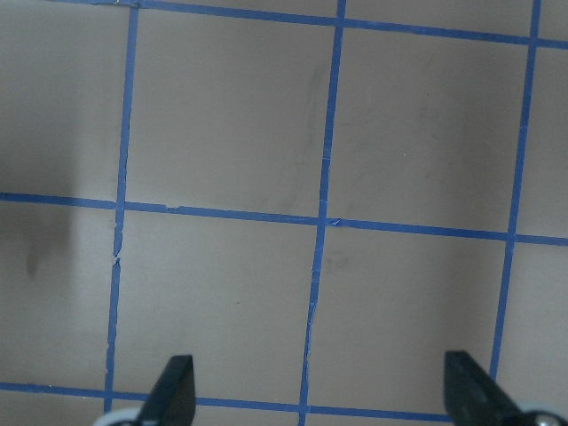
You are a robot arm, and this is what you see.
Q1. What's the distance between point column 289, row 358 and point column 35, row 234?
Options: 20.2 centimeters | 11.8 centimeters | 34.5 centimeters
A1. 34.5 centimeters

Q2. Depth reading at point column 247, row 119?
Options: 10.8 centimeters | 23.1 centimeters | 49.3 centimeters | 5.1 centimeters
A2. 49.3 centimeters

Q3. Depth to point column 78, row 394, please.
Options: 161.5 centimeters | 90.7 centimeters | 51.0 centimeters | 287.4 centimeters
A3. 51.0 centimeters

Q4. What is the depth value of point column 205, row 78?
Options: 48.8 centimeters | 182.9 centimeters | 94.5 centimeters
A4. 48.8 centimeters

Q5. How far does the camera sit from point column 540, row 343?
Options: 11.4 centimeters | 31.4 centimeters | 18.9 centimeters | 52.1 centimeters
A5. 52.1 centimeters

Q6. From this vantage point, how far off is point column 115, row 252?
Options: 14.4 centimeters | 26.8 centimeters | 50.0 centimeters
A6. 50.0 centimeters

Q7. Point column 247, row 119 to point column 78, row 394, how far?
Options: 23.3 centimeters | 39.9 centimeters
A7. 39.9 centimeters

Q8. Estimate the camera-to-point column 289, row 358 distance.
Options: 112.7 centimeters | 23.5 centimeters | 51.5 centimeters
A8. 51.5 centimeters

